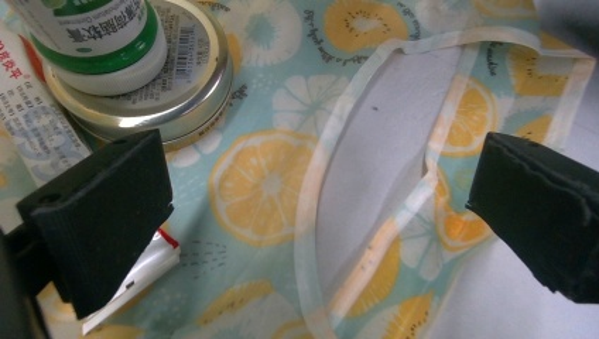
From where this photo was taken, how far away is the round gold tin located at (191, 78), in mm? 120 mm
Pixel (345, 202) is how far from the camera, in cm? 13 cm
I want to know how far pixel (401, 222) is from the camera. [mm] 135 mm
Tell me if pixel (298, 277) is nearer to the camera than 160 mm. Yes
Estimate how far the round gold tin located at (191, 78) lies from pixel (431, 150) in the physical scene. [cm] 11 cm
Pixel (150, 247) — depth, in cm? 11 cm
